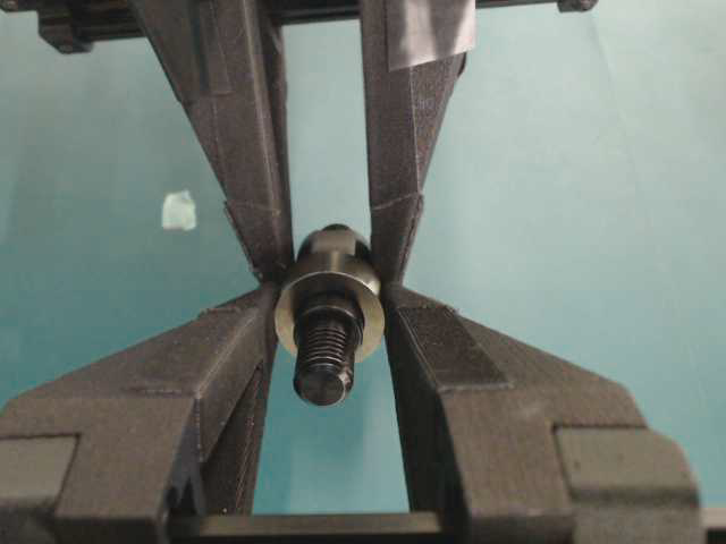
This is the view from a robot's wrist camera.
So which is further, pixel column 390, row 444 or pixel column 50, row 107? Use a full sentence.
Answer: Comparing pixel column 50, row 107 and pixel column 390, row 444, the more distant object is pixel column 50, row 107.
So which is further, pixel column 547, row 349 or pixel column 163, row 350? Use a full sentence.
Answer: Comparing pixel column 163, row 350 and pixel column 547, row 349, the more distant object is pixel column 547, row 349.
So which is further, pixel column 626, row 500 or pixel column 302, row 407? Use a full sentence.
Answer: Comparing pixel column 302, row 407 and pixel column 626, row 500, the more distant object is pixel column 302, row 407.
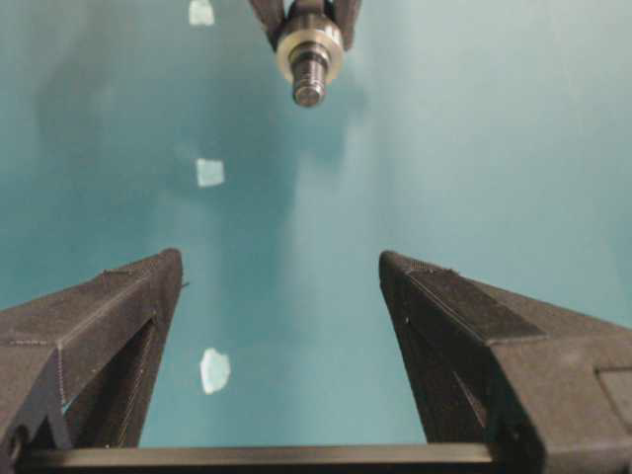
So which is further, pixel column 170, row 39 or pixel column 179, row 422? Use a full sentence.
Answer: Comparing pixel column 179, row 422 and pixel column 170, row 39, the more distant object is pixel column 170, row 39.
So which is further, pixel column 563, row 172 or pixel column 116, row 371? Use a full sentence.
Answer: Comparing pixel column 116, row 371 and pixel column 563, row 172, the more distant object is pixel column 563, row 172.
